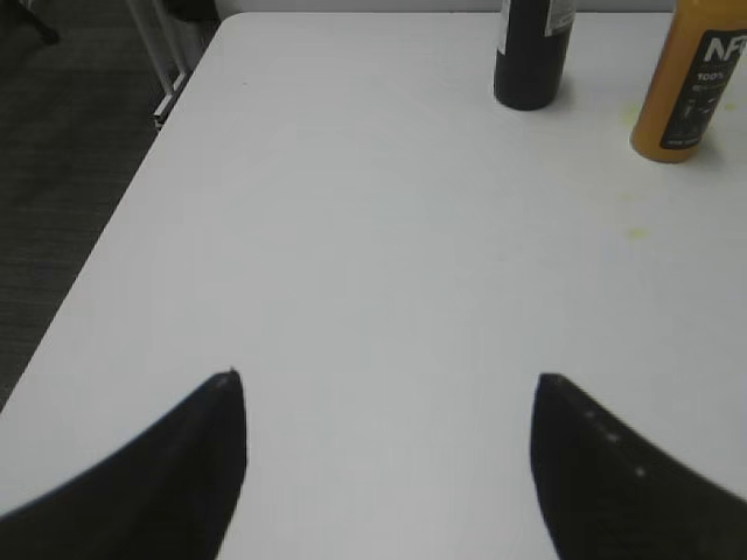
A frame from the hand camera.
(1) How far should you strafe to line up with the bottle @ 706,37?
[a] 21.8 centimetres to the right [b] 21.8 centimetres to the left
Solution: a
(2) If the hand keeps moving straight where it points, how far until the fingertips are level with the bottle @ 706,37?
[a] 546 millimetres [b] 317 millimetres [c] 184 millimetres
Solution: b
